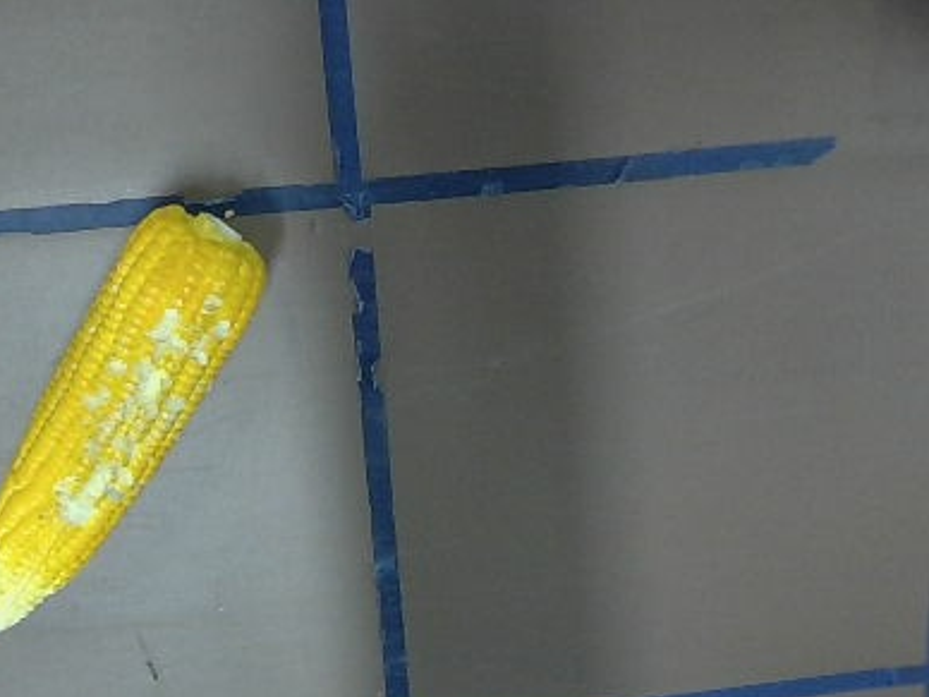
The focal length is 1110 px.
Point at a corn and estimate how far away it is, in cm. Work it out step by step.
Location: (173, 307)
Endpoints: (45, 392), (162, 458)
Size in pixels = sqrt((162 - 45)^2 + (458 - 392)^2) = 134 px
True size ≈ 4.8 cm
Depth = focal length * true size / size in pixels = 1110 * 4.8 / 134 = 39.8 cm
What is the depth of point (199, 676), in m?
0.472
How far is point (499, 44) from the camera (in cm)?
40.4
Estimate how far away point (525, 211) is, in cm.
42.3
